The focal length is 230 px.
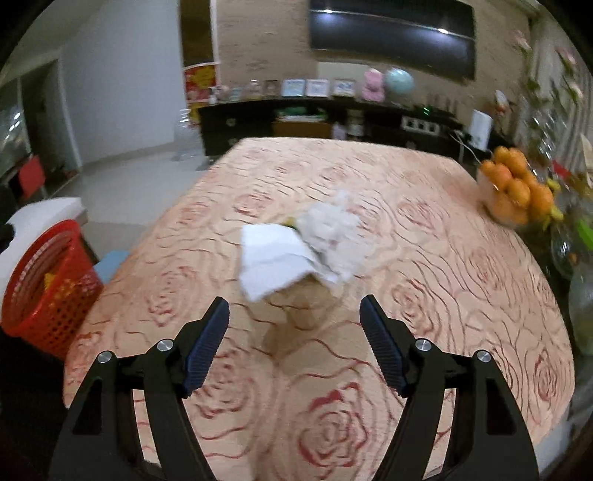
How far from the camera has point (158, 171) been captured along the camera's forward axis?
60.76 inches

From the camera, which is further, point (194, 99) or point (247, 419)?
point (194, 99)

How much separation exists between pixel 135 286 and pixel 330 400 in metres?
0.242

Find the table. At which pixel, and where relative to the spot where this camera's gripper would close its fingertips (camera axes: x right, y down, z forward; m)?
(445, 296), offset (0.163, 0.021, 0.075)

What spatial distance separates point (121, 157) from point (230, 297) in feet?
9.452

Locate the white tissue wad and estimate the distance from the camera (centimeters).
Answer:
(300, 252), 19.4 centimeters

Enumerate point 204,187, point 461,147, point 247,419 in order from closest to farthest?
point 247,419, point 204,187, point 461,147

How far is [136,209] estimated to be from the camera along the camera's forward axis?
1.147m

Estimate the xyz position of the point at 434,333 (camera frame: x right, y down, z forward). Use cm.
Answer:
(13.2, 8.5, 17.5)

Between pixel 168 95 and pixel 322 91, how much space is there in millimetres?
1448

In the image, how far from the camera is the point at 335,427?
0.124 meters

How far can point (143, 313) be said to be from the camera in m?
0.197

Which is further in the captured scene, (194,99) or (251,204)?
(194,99)

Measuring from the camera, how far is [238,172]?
0.432 meters

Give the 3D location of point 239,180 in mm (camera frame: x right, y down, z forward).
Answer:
(-102, -119, 408)

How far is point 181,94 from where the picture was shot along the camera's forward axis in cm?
151.5

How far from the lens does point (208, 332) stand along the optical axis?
0.086m

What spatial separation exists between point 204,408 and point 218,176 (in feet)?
1.311

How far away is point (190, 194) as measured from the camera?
1.238 feet
